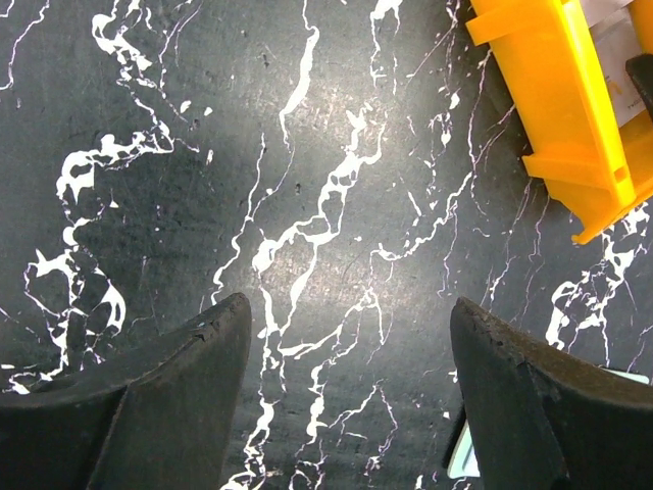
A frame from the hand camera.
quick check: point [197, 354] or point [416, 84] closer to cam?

Point [197, 354].

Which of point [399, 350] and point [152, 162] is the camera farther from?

Point [399, 350].

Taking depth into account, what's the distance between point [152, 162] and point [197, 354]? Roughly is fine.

170 millimeters.

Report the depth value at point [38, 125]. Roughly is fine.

229 millimeters.

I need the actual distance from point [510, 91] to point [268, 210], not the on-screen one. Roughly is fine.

163 millimeters.

